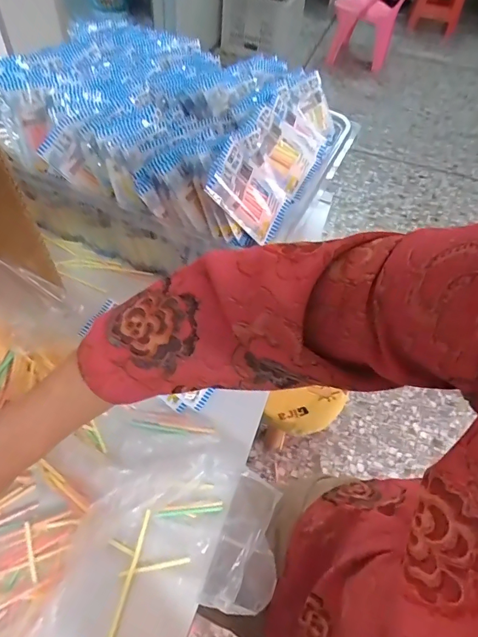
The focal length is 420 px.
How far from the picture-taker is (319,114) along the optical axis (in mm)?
592

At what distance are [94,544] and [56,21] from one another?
154.2 cm

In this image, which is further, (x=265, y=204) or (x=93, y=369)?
(x=265, y=204)

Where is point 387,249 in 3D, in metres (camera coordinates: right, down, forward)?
(0.080, -0.037, 0.226)

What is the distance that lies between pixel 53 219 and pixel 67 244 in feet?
0.120

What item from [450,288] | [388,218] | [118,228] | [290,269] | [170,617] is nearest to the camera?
[450,288]

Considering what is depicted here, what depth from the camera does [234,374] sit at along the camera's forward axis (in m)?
0.293

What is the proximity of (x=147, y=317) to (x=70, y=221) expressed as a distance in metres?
0.336

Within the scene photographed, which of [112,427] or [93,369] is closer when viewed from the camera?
[93,369]

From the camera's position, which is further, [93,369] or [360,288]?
[93,369]

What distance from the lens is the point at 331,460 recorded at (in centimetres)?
111.6

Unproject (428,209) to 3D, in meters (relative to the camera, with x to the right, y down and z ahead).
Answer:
(0.940, -0.543, 2.071)

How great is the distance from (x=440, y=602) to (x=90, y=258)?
0.529m

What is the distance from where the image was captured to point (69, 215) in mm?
540

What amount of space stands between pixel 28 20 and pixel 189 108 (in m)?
1.160

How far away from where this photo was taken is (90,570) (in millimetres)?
338

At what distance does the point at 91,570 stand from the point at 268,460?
0.811m

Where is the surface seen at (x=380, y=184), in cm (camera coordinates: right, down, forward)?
(76.1, -72.0, 224.1)

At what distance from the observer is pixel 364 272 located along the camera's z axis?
0.225 m

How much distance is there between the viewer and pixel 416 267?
208mm

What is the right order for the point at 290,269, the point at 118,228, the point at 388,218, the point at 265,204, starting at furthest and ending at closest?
the point at 388,218 → the point at 118,228 → the point at 265,204 → the point at 290,269

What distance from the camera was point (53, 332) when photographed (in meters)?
0.455

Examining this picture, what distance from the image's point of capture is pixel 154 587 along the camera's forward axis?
13.81 inches
